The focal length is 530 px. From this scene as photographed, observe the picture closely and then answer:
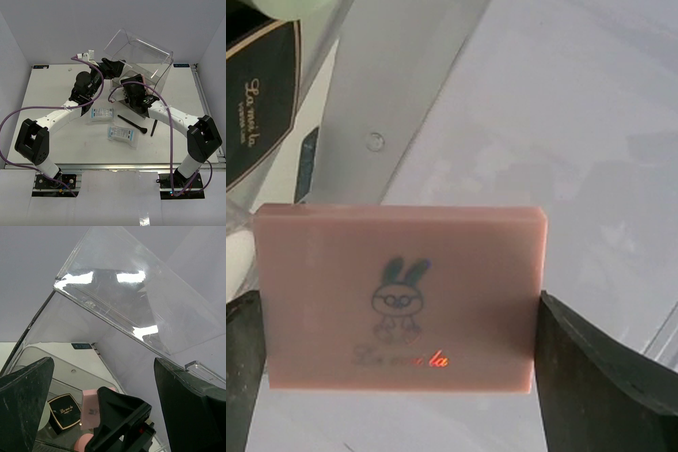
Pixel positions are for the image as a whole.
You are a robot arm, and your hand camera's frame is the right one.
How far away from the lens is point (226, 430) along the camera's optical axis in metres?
0.097

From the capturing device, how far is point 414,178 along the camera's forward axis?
0.281 m

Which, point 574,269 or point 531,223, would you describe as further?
point 574,269

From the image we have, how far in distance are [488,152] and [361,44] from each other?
8.5cm

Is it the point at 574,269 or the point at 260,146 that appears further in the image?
the point at 574,269

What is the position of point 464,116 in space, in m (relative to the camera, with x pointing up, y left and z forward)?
(0.057, -0.006, 0.279)

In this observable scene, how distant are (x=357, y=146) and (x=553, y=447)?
20.2cm

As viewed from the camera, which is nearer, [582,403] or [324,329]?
[582,403]

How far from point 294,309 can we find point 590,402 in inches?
3.26

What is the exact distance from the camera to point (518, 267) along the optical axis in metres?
0.136

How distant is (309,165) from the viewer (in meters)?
0.275

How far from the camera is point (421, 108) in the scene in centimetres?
26.9

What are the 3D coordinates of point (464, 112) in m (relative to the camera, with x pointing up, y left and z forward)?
(0.059, -0.006, 0.278)

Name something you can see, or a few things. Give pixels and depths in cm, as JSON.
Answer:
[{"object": "pink square puff", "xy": [399, 254], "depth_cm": 13.4}, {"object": "black compact", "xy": [232, 103], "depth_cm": 17.6}]

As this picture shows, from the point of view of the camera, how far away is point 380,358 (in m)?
0.142

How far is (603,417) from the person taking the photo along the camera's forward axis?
7.5 cm

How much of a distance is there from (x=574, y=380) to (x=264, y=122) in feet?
0.523

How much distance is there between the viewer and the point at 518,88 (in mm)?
279
